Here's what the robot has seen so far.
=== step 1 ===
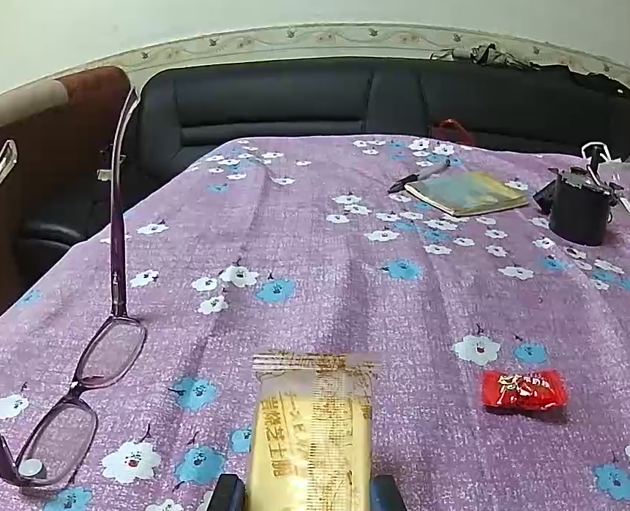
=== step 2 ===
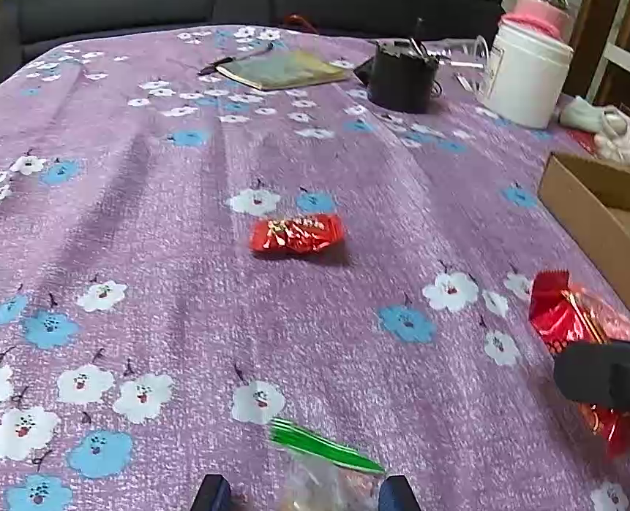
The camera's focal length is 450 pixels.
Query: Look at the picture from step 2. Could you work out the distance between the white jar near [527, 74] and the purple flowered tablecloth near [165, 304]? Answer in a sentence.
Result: The white jar near [527, 74] and the purple flowered tablecloth near [165, 304] are 42.4cm apart.
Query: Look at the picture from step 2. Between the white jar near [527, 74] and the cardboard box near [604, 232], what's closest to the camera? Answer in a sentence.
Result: Looking at the white jar near [527, 74] and the cardboard box near [604, 232], what sits nearer the lens is the cardboard box.
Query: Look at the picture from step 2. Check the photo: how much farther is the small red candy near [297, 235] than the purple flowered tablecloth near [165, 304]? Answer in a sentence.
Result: The small red candy near [297, 235] is farther from the camera than the purple flowered tablecloth near [165, 304] by 2.7cm.
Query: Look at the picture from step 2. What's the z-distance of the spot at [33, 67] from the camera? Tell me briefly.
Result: The depth of the spot at [33, 67] is 44.9cm.
